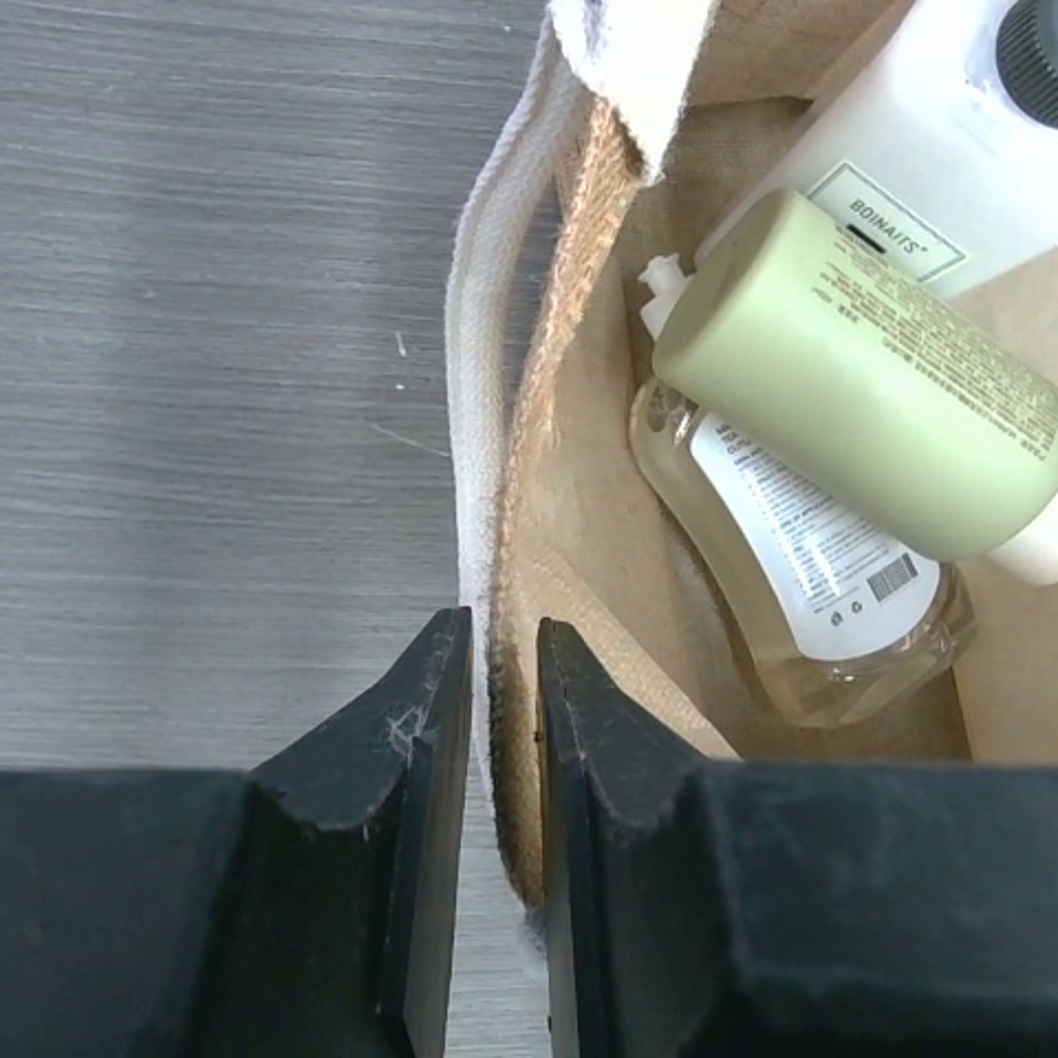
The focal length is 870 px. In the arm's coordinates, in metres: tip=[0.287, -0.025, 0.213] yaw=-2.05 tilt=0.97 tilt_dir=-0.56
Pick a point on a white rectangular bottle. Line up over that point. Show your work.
White rectangular bottle: pixel (955, 155)
Going straight down, the gripper lands at: (500, 630)
Gap right in the image: about 0.125 m
Gap up in the image: about 0.122 m
Image right, in the arm's axes = (cos(yaw), sin(yaw)) = (cos(-2.05), sin(-2.05)) = (-0.461, -0.887)
Image up, in the arm's axes = (-sin(yaw), cos(yaw)) = (0.887, -0.461)
Move = gap right * image right + gap up * image up = 0.125 * (-0.461, -0.887) + 0.122 * (0.887, -0.461) = (0.051, -0.167) m
Target = tip + move = (0.287, -0.025) + (0.051, -0.167) = (0.338, -0.192) m
Length of the move = sqrt(0.051^2 + (-0.167)^2) = 0.175 m
Lined up already (within 0.02 m)? 0.175 >= 0.02, so no
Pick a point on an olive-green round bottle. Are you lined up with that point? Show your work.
Olive-green round bottle: pixel (867, 375)
Going straight down, the gripper lands at: (500, 630)
Gap right in the image: about 0.115 m
Gap up in the image: about 0.071 m
Image right, in the arm's axes = (cos(yaw), sin(yaw)) = (cos(-2.05), sin(-2.05)) = (-0.461, -0.887)
Image up, in the arm's axes = (-sin(yaw), cos(yaw)) = (0.887, -0.461)
Move = gap right * image right + gap up * image up = 0.115 * (-0.461, -0.887) + 0.071 * (0.887, -0.461) = (0.010, -0.135) m
Target = tip + move = (0.287, -0.025) + (0.010, -0.135) = (0.297, -0.160) m
Length of the move = sqrt(0.010^2 + (-0.135)^2) = 0.135 m
Lined up (within 0.02 m)? 0.135 >= 0.02, so no
